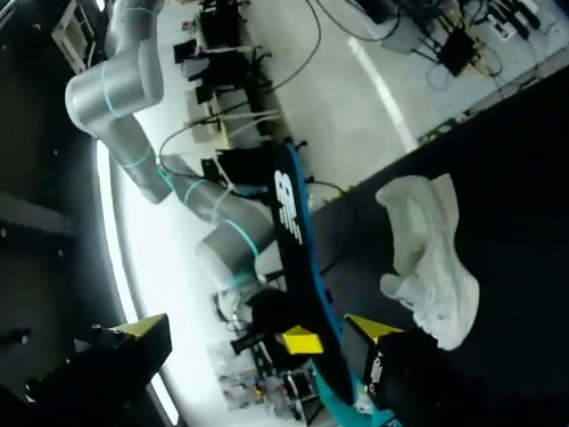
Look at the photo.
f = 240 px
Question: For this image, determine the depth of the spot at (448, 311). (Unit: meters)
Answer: About 0.268 meters

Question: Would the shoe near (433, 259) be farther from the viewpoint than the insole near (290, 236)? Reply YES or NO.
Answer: YES

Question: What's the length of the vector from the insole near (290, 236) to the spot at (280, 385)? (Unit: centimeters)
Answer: About 352.3 centimeters

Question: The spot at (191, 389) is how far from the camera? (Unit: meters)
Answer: About 2.633 meters

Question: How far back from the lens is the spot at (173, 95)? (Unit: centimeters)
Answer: About 323.5 centimeters

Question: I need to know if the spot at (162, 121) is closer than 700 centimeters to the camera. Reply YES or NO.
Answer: YES

